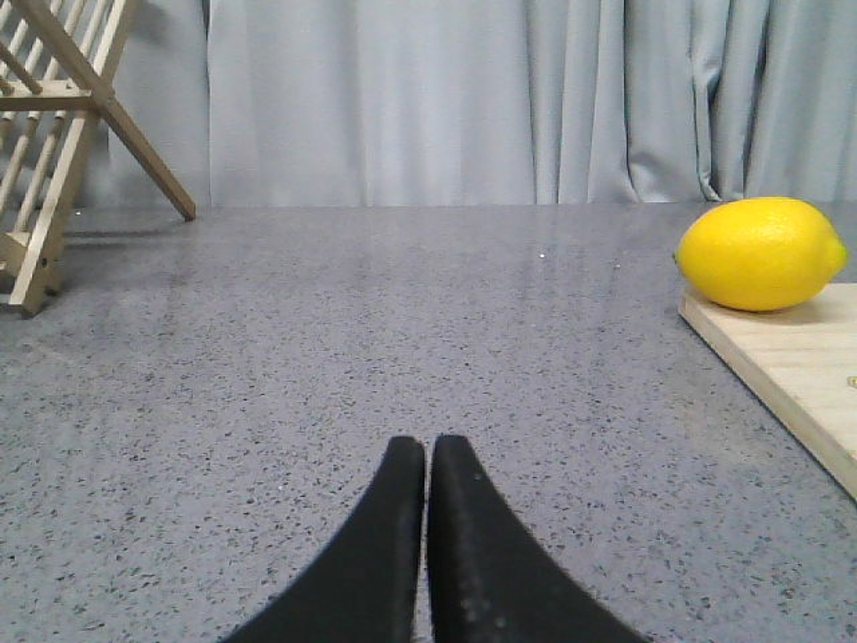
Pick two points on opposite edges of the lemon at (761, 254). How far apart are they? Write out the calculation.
Physical size ~ 6.4 cm
Endpoints: (761, 197), (761, 310)
Size in pixels = 310 - 197 = 113 px
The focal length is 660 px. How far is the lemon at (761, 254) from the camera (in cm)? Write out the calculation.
Depth = focal length * physical size / size in pixels = 660 * 6.4 / 113 = 37.4 cm
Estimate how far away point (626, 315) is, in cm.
44.4
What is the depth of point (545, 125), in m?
0.745
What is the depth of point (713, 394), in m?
0.341
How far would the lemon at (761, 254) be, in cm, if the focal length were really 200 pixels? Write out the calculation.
Depth = focal length * physical size / size in pixels = 200 * 6.4 / 113 = 11.3 cm
